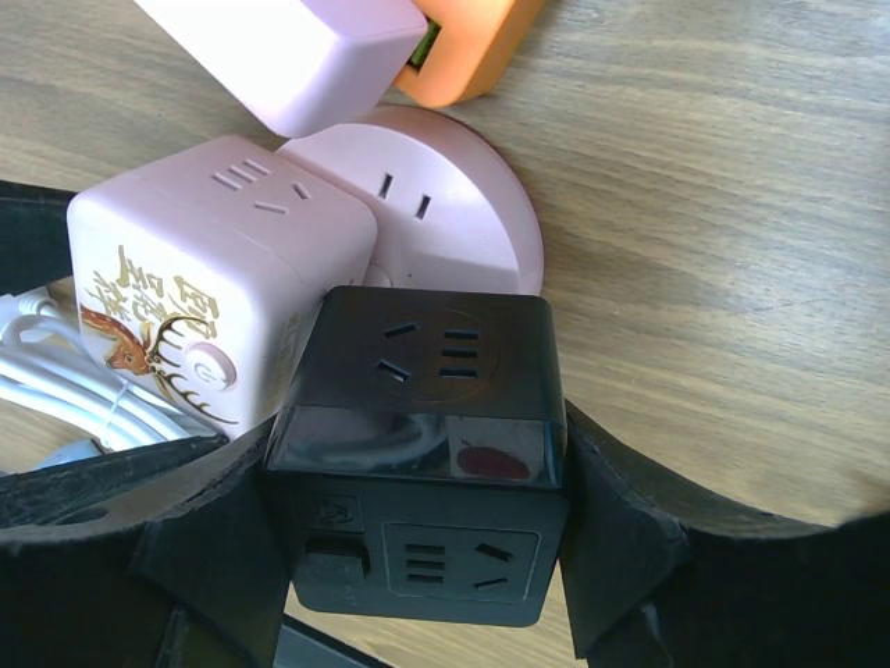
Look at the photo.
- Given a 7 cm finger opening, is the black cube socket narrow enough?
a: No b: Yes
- b
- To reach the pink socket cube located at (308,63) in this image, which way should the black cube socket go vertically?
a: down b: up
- b
